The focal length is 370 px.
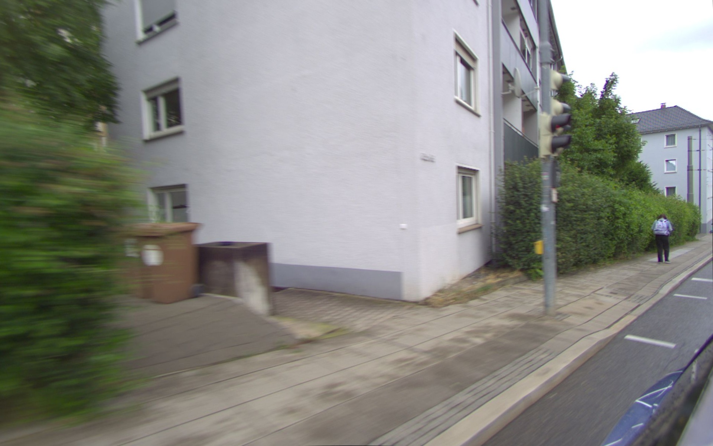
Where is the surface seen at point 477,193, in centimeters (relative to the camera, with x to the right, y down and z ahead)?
(330, -65, 970)

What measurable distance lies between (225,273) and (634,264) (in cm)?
1247

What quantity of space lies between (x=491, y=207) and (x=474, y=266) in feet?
7.66

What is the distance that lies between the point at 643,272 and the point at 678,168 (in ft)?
163

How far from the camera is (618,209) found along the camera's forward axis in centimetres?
1181

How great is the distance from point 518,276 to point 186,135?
8.88 meters

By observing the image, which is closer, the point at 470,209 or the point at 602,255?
the point at 470,209

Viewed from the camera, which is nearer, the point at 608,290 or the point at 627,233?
the point at 608,290

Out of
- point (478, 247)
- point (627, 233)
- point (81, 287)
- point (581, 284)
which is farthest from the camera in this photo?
point (627, 233)

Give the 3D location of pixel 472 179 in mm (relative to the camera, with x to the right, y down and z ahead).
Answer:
(3171, -992, 9643)

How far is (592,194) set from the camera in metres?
10.5

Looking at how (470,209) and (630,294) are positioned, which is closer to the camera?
(630,294)

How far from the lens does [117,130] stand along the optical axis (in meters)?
11.9

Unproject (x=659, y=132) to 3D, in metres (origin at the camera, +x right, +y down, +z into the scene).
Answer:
(39.43, -10.58, 47.20)

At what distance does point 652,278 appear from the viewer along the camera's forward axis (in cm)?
885

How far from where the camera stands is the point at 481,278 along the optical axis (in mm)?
8231

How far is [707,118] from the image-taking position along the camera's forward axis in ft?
144

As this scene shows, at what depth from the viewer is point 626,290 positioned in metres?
7.51

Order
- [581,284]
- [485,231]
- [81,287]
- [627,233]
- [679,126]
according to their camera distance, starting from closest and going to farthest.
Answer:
[81,287] < [581,284] < [485,231] < [627,233] < [679,126]

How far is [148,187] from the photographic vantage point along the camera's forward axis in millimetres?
10999

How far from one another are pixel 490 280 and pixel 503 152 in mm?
4408

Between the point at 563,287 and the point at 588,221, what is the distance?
325cm

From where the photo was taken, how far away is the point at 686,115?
4641 cm
